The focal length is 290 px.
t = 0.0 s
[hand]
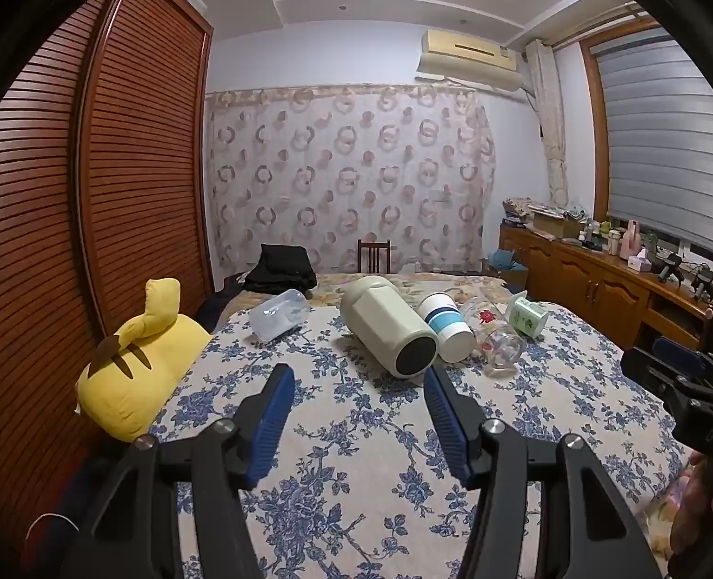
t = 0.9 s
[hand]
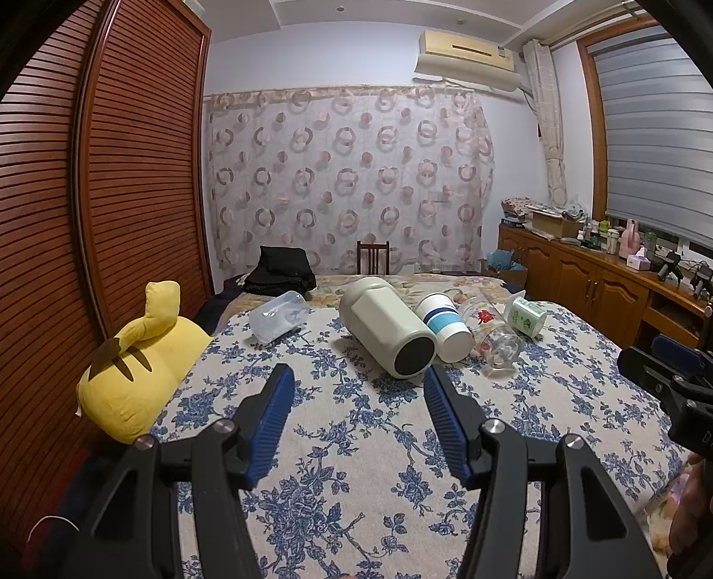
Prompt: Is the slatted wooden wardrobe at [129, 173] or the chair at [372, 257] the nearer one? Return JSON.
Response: {"result": "slatted wooden wardrobe"}

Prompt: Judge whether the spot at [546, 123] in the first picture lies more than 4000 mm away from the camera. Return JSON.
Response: {"result": false}

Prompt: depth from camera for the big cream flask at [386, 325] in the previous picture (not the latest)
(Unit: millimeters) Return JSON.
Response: {"result_mm": 322}

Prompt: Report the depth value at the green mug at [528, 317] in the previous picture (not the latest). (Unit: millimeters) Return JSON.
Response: {"result_mm": 392}

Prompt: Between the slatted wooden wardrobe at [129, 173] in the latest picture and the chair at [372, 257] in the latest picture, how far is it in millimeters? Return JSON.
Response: {"result_mm": 1819}

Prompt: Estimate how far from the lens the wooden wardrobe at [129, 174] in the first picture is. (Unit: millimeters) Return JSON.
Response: {"result_mm": 637}

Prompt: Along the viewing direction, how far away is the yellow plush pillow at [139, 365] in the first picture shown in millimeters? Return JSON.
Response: {"result_mm": 466}

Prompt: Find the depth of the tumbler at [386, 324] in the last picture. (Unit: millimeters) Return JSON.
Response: {"result_mm": 324}

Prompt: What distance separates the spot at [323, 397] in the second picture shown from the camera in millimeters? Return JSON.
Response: {"result_mm": 298}

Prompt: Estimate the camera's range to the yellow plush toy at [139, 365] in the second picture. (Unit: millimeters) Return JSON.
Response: {"result_mm": 471}

